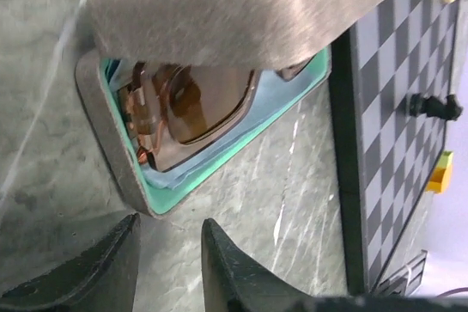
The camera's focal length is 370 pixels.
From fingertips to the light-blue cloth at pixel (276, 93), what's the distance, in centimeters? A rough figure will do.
9

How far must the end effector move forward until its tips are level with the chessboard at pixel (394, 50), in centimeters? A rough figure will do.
19

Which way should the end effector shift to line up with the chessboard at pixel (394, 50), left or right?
right

